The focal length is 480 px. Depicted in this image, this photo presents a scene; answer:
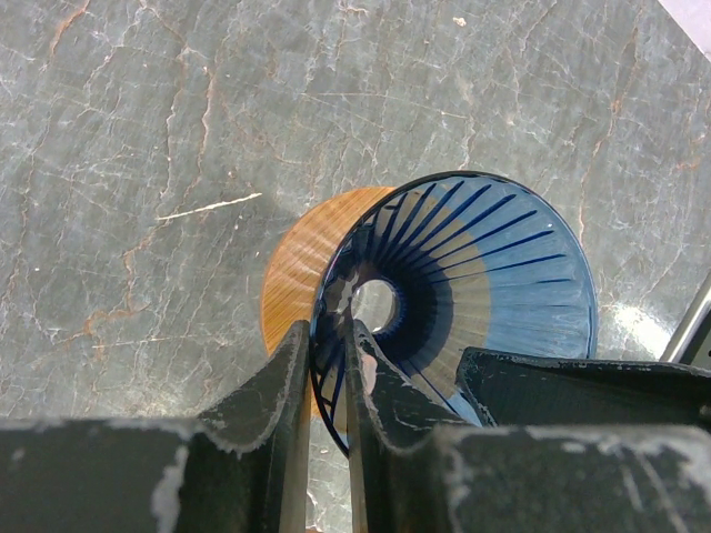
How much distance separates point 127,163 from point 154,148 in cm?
2.0

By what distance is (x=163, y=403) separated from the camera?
30.7 cm

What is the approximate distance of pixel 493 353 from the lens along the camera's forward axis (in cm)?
17.4

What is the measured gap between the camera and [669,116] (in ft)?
1.42

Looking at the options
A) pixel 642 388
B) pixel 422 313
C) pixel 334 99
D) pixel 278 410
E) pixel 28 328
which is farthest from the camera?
pixel 334 99

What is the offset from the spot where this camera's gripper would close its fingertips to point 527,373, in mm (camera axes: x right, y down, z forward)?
(65, 17, 12)

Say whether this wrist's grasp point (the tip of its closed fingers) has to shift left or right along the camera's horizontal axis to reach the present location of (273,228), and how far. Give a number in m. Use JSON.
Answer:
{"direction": "left", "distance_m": 0.047}

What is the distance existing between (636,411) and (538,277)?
0.06 m

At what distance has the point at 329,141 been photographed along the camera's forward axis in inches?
13.19

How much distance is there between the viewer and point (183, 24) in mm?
301

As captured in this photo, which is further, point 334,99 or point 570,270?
point 334,99

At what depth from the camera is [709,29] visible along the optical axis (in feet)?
1.44

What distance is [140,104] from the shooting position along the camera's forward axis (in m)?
0.29

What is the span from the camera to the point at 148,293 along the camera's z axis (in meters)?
0.30

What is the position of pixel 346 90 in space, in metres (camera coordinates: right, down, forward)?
(-0.007, -0.124, 0.337)

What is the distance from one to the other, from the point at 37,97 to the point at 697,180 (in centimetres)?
52.8

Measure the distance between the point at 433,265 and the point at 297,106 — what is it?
180 mm

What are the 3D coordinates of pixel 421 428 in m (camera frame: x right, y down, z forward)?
(0.005, 0.011, 0.033)

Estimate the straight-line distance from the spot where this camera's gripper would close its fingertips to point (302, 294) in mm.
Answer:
36

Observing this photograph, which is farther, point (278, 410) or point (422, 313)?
point (422, 313)

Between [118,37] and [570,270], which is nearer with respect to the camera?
[570,270]

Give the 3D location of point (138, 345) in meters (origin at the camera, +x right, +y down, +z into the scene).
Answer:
(-0.139, 0.051, 0.300)

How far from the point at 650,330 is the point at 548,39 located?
0.27 m

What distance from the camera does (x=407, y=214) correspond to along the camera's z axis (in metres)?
0.18

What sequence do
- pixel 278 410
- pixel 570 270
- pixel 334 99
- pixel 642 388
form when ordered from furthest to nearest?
pixel 334 99 > pixel 570 270 > pixel 642 388 > pixel 278 410

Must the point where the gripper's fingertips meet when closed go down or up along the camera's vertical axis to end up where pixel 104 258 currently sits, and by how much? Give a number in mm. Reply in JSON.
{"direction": "up", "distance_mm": 24}

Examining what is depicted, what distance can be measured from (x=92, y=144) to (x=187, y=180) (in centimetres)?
5.9
